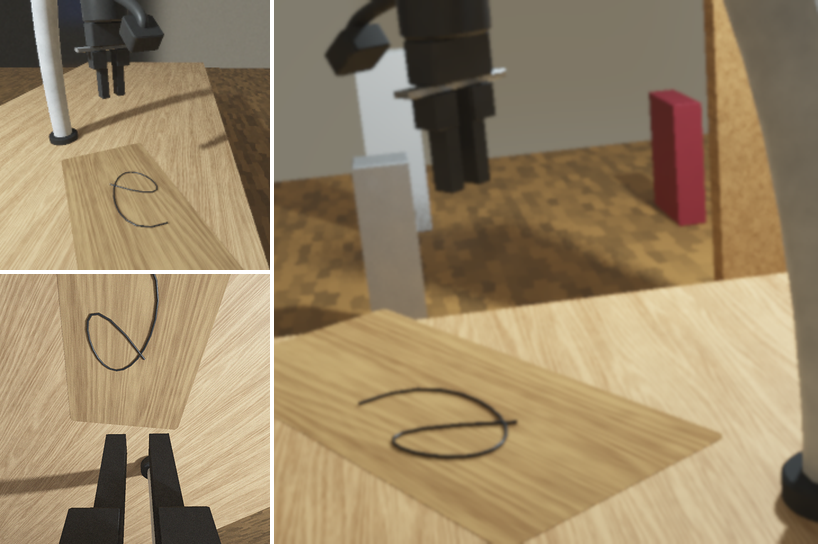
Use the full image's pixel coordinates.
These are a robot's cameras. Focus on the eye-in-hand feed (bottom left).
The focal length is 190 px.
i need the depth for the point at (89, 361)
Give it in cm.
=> roughly 32.5 centimeters
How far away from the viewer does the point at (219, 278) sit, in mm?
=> roughly 258 millimeters
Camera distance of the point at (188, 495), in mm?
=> roughly 583 millimeters
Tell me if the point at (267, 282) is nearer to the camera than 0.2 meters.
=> no
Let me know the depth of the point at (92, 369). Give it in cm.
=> roughly 33.3 centimeters
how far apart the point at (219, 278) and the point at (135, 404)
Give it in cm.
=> roughly 23.8 centimeters
